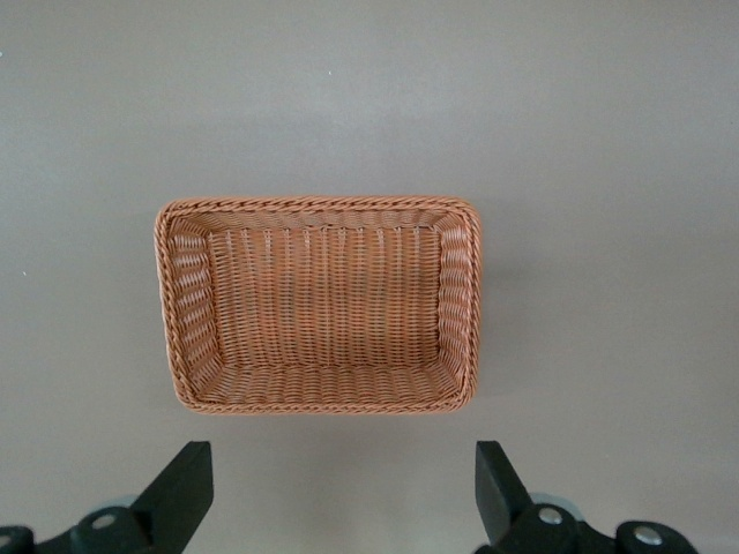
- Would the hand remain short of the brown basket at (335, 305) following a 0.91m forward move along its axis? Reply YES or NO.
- NO
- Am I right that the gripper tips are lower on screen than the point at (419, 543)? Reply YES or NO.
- NO.
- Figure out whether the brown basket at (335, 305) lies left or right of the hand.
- Left, I think.
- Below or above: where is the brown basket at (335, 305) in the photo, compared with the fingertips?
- The brown basket at (335, 305) appears above the fingertips in the photo.
